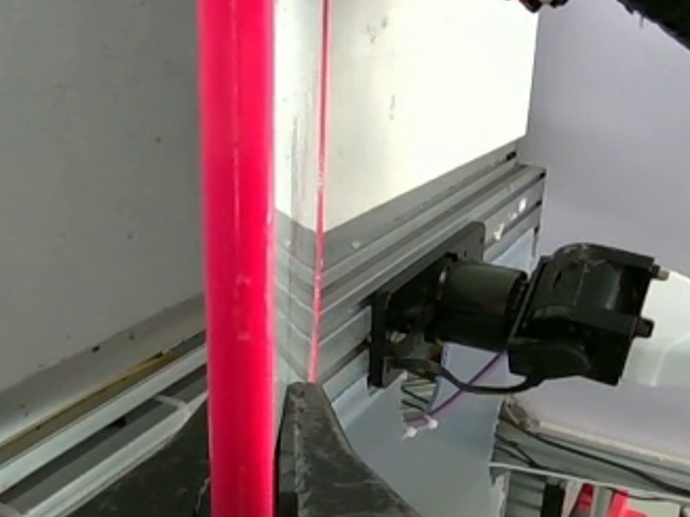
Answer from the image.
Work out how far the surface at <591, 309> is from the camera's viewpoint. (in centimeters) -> 52.7
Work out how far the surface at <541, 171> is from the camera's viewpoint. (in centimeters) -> 83.5
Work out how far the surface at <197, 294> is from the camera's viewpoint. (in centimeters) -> 35.4
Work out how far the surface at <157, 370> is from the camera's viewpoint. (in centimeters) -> 33.9
